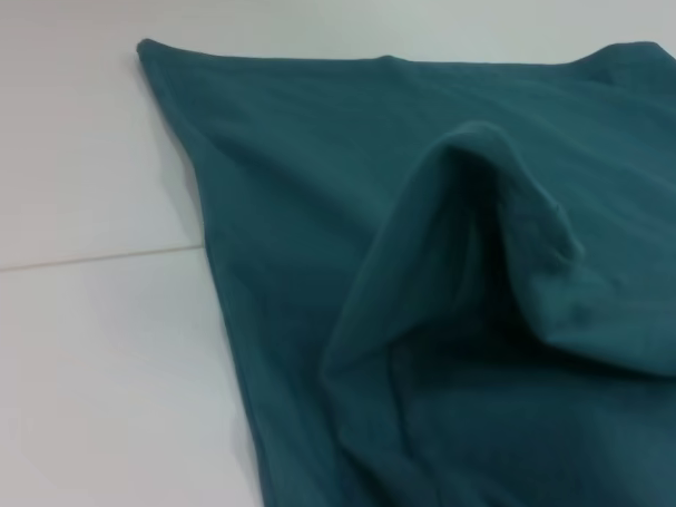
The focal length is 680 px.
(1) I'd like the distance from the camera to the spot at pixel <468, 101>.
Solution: 478 mm
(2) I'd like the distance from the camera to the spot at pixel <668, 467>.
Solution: 240 mm
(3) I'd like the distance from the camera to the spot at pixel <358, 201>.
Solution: 354 mm
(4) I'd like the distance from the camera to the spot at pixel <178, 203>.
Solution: 340 mm
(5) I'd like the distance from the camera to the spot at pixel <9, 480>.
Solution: 211 mm
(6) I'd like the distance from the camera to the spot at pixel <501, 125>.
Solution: 454 mm
